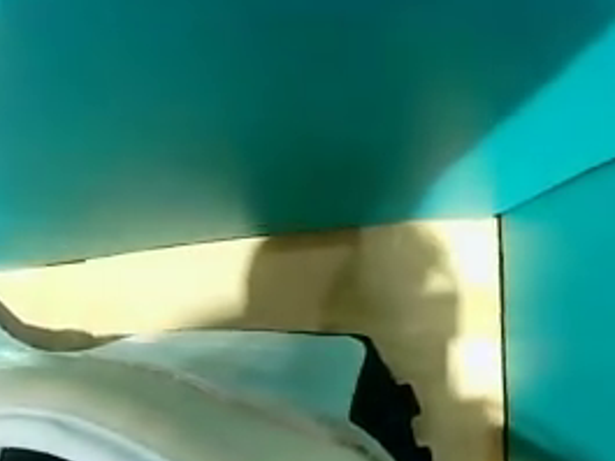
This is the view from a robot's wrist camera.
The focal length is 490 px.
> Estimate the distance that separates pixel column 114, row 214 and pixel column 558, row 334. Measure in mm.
122mm
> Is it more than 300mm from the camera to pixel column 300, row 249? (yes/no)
no
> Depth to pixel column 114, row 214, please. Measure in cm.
11.8cm
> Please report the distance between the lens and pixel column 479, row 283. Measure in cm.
16.2cm
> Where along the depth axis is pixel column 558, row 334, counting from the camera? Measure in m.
0.120m
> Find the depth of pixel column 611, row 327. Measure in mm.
95mm
